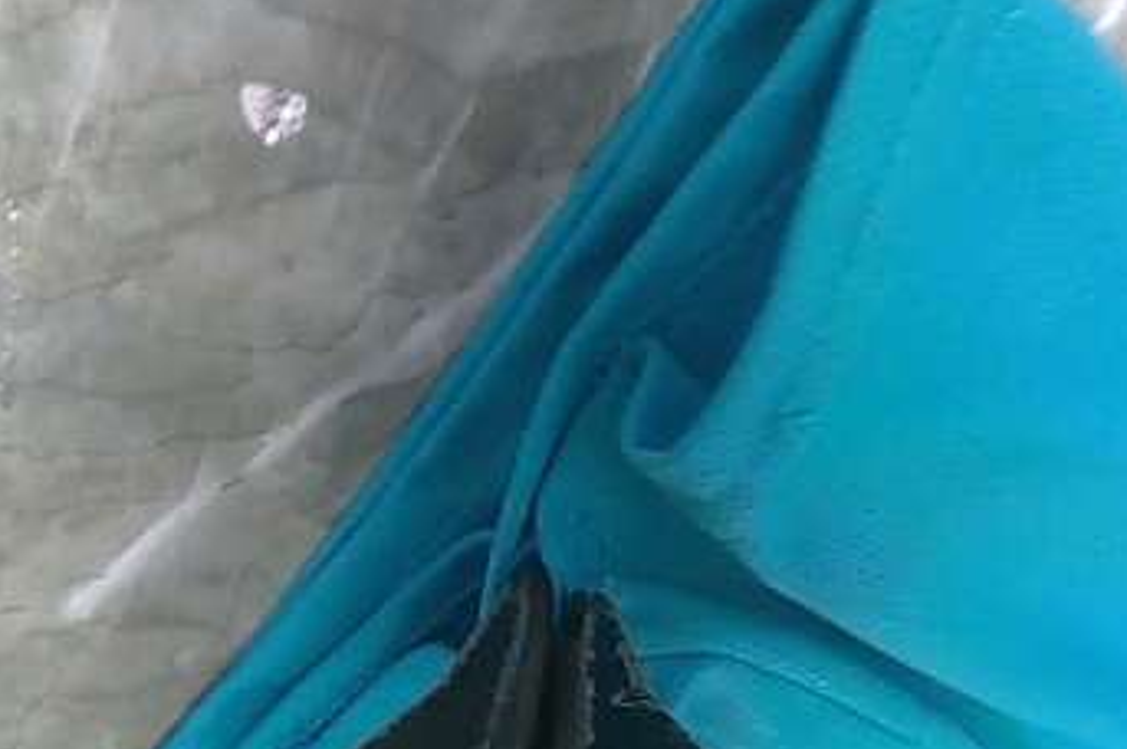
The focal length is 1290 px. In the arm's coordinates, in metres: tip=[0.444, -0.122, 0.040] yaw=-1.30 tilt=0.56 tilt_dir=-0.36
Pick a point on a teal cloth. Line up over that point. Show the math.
Teal cloth: at (1033, 530)
Going straight down, the gripper lands at: (531, 561)
Offset right in the image ≈ 0.075 m
Offset up in the image ≈ -0.008 m, ignoring height (the point only appears above the landing spot because of the viewpoint)
Image right, in the arm's axes = (cos(yaw), sin(yaw)) = (cos(-1.30), sin(-1.30)) = (0.267, -0.964)
Image up, in the arm's axes = (-sin(yaw), cos(yaw)) = (0.964, 0.267)
Move = offset right · image right + offset up · image up = 0.075 · (0.267, -0.964) + (-0.008) · (0.964, 0.267) = (0.012, -0.074) m
New position = tip + move = (0.444, -0.122) + (0.012, -0.074) = (0.456, -0.196) m
Length of the move = √(0.012² + (-0.074)²) = 0.075 m
Lined up before the move (within 0.02 m)? 0.075 ≥ 0.02, so no
